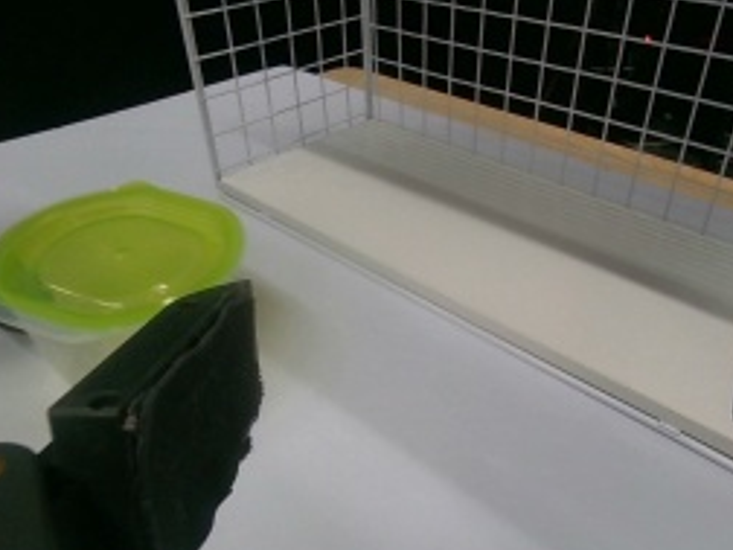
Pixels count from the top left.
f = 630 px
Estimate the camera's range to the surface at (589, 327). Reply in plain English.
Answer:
Roughly 0.309 m from the viewpoint.
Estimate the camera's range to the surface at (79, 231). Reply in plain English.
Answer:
Roughly 0.319 m from the viewpoint.
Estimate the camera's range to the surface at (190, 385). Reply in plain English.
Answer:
Roughly 0.077 m from the viewpoint.
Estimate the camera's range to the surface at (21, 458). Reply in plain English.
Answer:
Roughly 0.067 m from the viewpoint.
